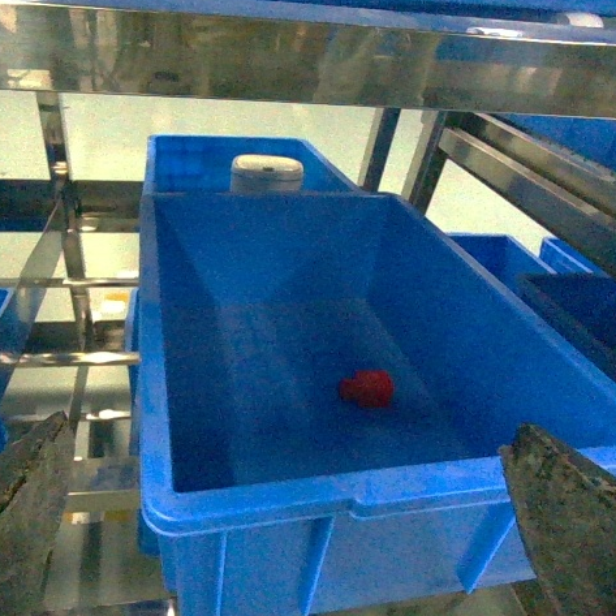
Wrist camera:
Need to align with the deep blue bin located at [261, 505]: what's my horizontal and vertical correction in centimeters? -> left by 0.0, down by 16.0
Determine the axial distance between the fingertips and the deep blue bin located at [261, 505]. Use centimeters. Just the number. -> 11.5
